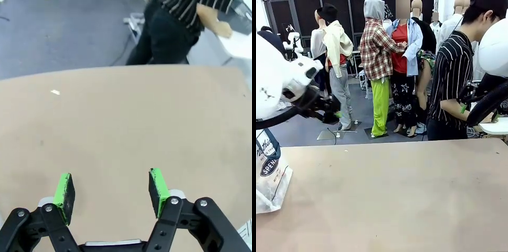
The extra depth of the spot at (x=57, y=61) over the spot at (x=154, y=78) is 1007 mm.
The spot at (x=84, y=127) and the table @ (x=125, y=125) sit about 108 mm from each other.
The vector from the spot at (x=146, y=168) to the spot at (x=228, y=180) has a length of 283 mm.
